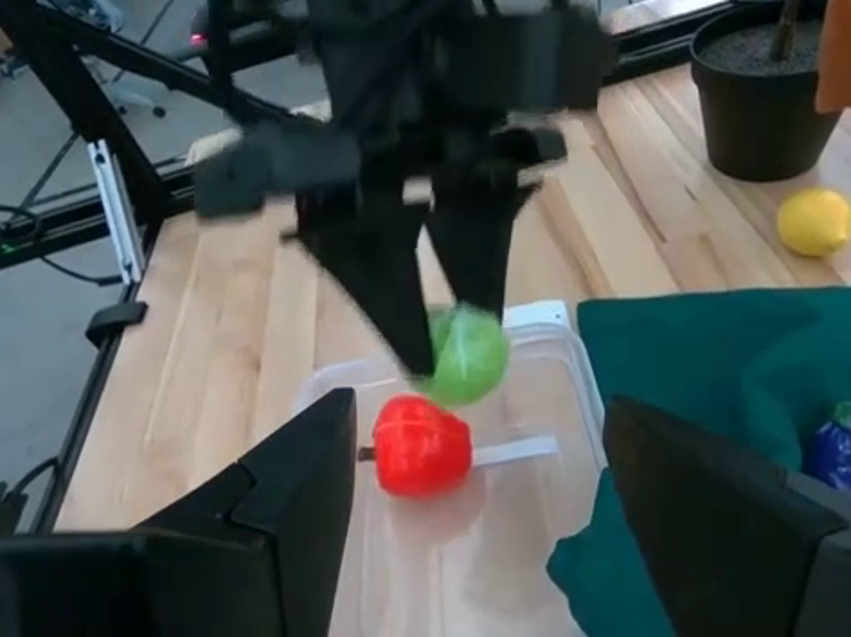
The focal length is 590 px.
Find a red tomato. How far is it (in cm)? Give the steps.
Location: (421, 439)
Edges: (375, 445), (470, 445)
Size in the image = 470 - 375 = 95 px
Real size ≈ 5.4 cm
Distance from the camera = focal length × real size / size in the image = 590 × 5.4 / 95 = 33.5 cm
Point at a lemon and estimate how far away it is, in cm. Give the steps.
Location: (817, 220)
Edges: (817, 188), (817, 256)
Size in the image = 256 - 188 = 68 px
Real size ≈ 4.5 cm
Distance from the camera = focal length × real size / size in the image = 590 × 4.5 / 68 = 39.0 cm
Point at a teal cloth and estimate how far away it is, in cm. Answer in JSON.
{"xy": [742, 358], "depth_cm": 35.6}
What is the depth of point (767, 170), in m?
0.45
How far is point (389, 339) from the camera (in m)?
0.24
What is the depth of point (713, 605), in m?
0.08
